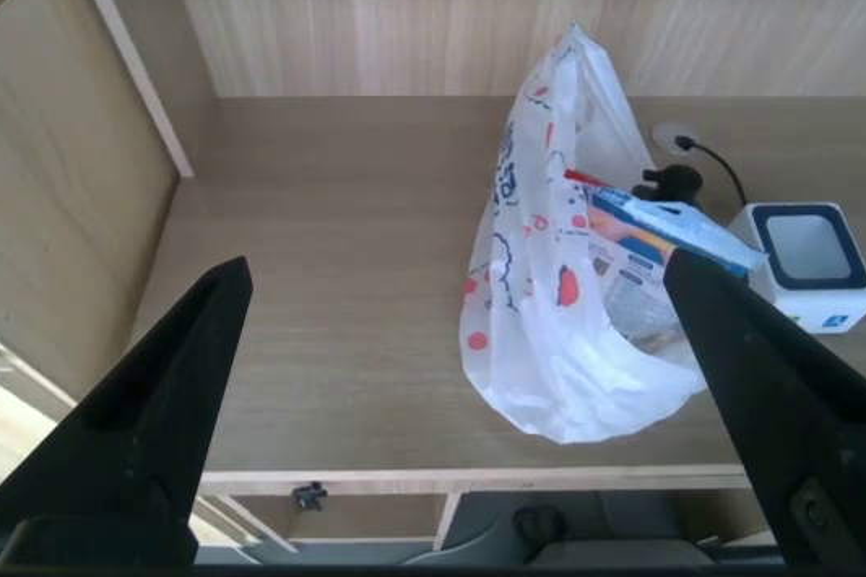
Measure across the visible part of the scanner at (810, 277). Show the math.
Real span ≈ 13.3 cm
Edges: (777, 202), (836, 334)
Span in the image = √((836 − 777)² + (334 − 202)²) = 145 px
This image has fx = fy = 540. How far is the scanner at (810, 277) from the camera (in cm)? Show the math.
Depth = focal length × real span ÷ span in the image = 540 × 13.3 ÷ 145 = 49.5 cm
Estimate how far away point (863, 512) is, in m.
0.072
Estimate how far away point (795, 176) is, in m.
0.623
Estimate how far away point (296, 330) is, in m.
0.502
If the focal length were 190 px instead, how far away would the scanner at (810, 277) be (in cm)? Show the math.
Depth = focal length × real span ÷ span in the image = 190 × 13.3 ÷ 145 = 17.4 cm
